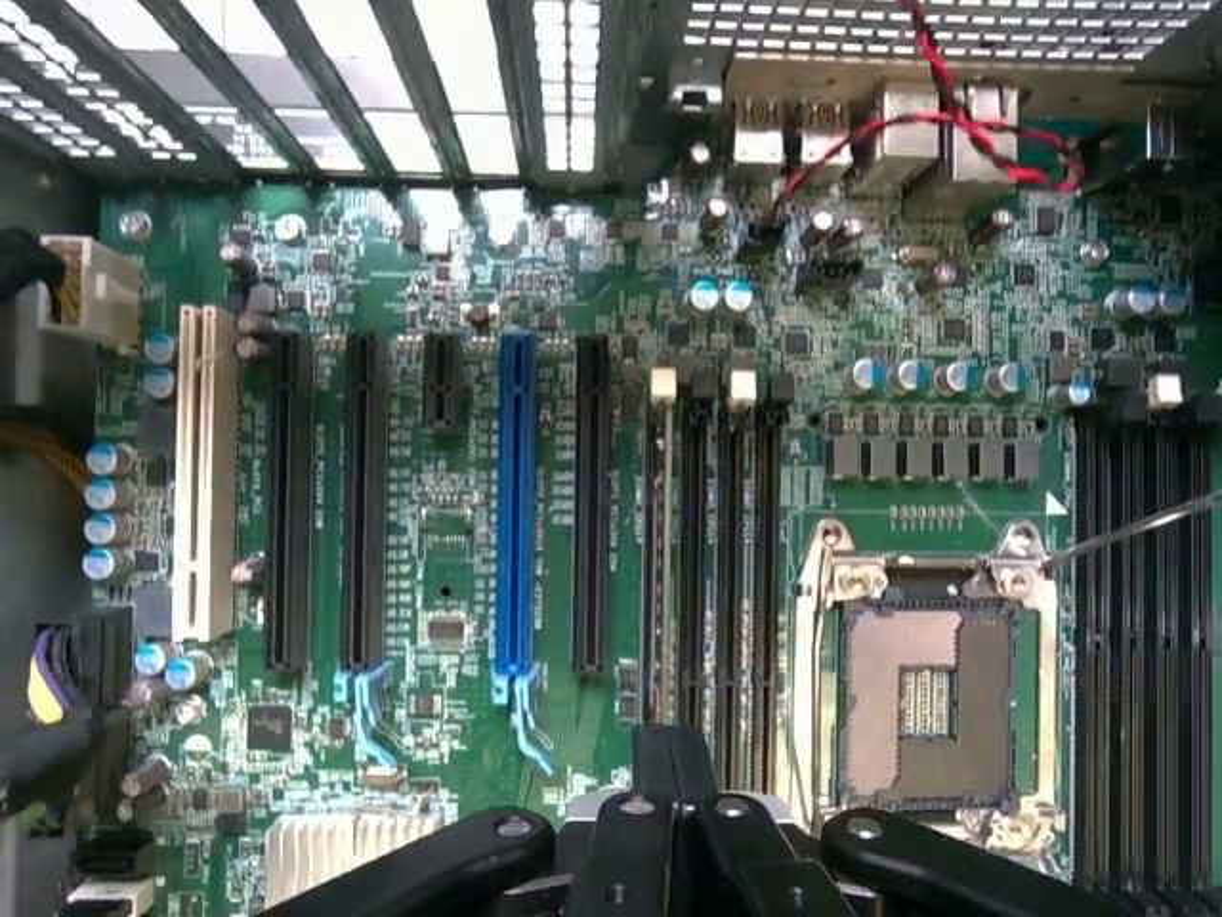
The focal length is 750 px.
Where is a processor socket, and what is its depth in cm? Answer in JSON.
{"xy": [930, 698], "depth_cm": 21.3}
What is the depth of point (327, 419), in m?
0.208
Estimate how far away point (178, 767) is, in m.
0.204
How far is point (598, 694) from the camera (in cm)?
21.0
